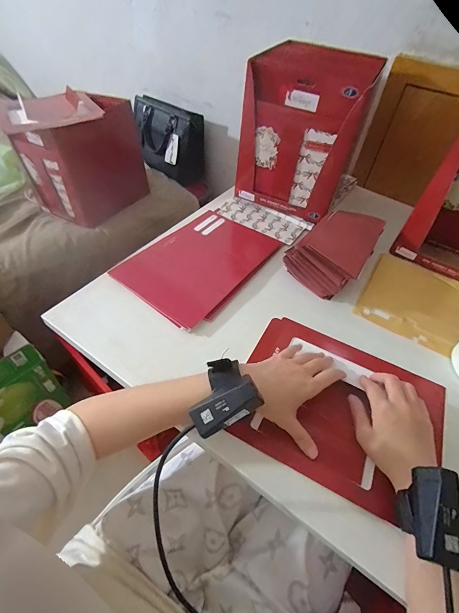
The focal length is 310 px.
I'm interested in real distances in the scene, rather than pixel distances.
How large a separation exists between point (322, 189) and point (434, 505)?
510 millimetres

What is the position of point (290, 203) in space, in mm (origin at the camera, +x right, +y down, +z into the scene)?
(125, -210, 639)

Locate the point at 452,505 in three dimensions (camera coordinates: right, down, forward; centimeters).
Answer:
(18.3, 16.4, 25.8)

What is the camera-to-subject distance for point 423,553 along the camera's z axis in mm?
248

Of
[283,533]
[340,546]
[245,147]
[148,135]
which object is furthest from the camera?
[148,135]

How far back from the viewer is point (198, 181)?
108.8 centimetres

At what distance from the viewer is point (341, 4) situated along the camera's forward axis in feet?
2.132

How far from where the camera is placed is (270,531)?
1.245 ft

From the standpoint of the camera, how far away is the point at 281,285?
0.544 meters

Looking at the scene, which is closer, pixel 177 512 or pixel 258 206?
pixel 177 512

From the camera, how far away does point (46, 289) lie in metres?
0.713

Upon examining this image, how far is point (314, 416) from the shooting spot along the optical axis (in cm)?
39.1

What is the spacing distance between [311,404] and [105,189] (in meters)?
0.810

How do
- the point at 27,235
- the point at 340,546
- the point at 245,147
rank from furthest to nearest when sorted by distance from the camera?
the point at 27,235 → the point at 245,147 → the point at 340,546

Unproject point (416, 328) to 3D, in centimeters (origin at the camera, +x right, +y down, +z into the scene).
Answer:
(30.0, 3.5, 50.3)

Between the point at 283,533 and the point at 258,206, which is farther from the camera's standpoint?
the point at 258,206

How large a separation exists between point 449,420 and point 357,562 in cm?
22.0

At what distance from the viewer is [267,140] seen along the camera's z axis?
0.569 m

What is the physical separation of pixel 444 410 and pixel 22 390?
756 mm

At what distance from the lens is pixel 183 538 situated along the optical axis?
1.263 feet

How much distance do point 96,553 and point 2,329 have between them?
19.32 inches

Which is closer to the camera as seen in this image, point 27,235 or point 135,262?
point 135,262

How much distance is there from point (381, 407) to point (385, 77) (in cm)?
67.0
